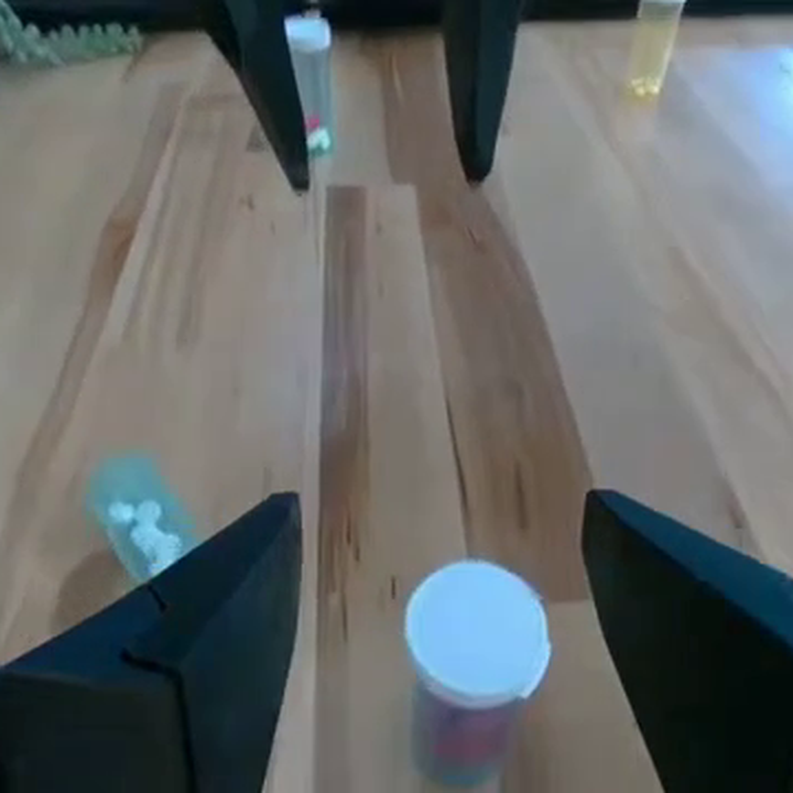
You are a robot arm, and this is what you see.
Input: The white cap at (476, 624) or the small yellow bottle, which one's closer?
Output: the white cap
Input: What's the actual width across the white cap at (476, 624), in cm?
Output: ~2.6 cm
